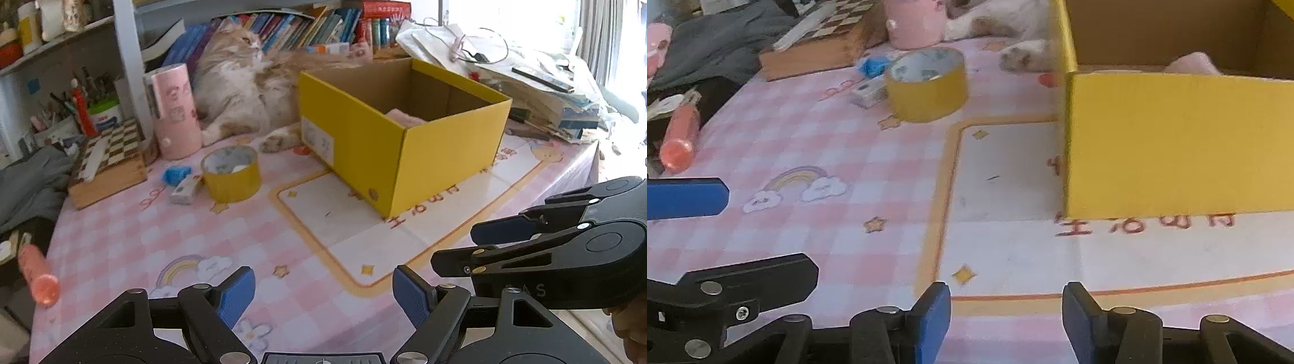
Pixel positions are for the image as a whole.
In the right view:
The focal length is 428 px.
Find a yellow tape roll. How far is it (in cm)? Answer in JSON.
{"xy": [927, 85], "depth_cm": 38.4}
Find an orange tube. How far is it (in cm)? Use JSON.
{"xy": [681, 141], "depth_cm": 37.2}
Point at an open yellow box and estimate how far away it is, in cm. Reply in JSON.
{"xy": [1217, 147], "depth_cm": 23.6}
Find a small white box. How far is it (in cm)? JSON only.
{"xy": [867, 94], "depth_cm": 43.0}
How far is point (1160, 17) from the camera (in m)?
0.38
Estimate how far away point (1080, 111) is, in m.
0.22
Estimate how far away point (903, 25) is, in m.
0.53
